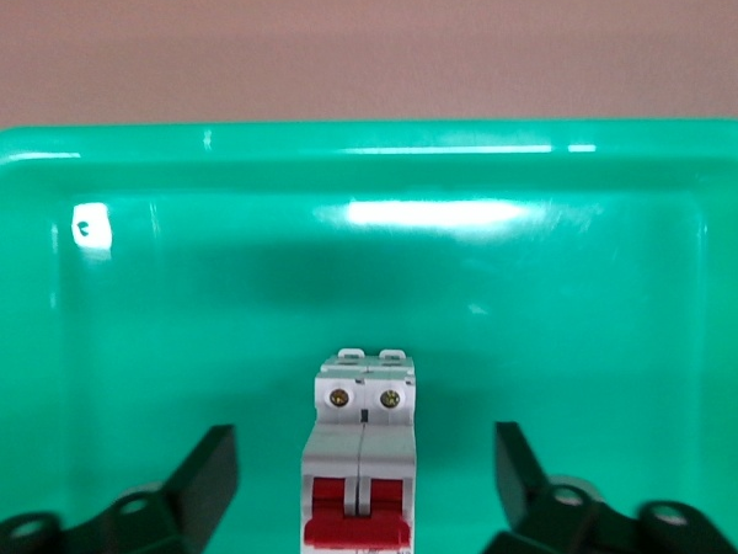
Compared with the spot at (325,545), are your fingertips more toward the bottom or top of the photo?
The fingertips are nearer the top of the photo than the spot at (325,545).
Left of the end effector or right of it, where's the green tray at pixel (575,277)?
Should be right.
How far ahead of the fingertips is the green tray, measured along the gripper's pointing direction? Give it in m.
0.046 m in the pointing direction.
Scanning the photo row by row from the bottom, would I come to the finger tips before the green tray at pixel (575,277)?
Yes.
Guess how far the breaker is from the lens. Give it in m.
About 0.150 m.
